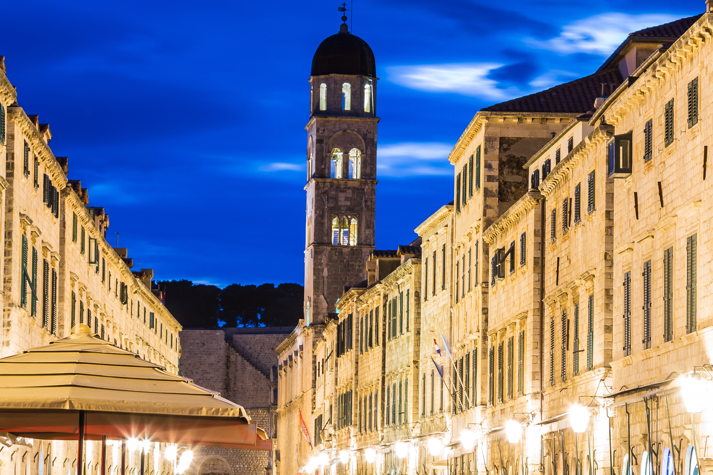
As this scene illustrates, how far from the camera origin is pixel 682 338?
115ft

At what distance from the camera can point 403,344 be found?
7738cm

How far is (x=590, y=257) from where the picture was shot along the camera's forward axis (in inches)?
1727

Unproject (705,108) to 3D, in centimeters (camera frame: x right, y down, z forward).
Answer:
(656, -242, 3356)

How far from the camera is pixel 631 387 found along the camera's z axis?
3940 cm

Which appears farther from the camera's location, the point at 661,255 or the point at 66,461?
the point at 66,461

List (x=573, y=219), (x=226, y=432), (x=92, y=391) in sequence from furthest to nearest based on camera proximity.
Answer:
(x=573, y=219) > (x=226, y=432) > (x=92, y=391)

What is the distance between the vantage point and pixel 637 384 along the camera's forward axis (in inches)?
1540

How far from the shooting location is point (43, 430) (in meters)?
24.3

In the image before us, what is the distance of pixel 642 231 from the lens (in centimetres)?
3880

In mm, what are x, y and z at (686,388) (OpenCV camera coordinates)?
(6150, 2813, 33235)

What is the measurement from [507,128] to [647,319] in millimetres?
23754

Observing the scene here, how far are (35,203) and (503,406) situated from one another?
51.4 ft

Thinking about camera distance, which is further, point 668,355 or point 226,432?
point 668,355

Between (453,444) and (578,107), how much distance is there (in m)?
12.6

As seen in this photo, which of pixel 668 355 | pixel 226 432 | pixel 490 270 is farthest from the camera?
pixel 490 270

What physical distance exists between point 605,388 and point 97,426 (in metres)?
21.8

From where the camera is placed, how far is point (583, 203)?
4498 cm

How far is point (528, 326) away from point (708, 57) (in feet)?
63.5

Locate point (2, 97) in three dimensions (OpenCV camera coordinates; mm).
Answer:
(-9374, -3716, 48487)

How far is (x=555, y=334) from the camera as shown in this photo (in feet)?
160

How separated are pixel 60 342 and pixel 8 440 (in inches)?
623
